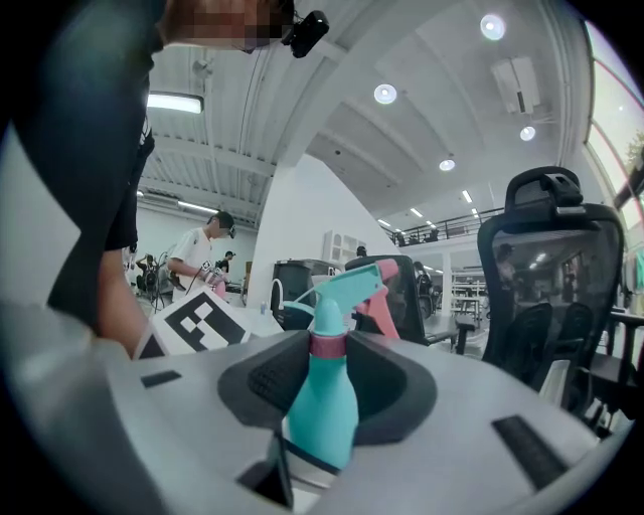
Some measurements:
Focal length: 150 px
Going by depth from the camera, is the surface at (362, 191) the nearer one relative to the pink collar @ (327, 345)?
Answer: Nope
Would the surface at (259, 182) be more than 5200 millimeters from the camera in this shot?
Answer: Nope
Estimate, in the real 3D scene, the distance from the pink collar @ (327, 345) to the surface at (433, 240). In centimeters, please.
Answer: Around 610.2 centimeters
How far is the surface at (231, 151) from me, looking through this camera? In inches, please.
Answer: Around 72.5 inches
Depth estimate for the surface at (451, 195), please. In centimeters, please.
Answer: Around 428.4 centimeters
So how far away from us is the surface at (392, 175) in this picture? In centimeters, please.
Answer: Around 504.8 centimeters
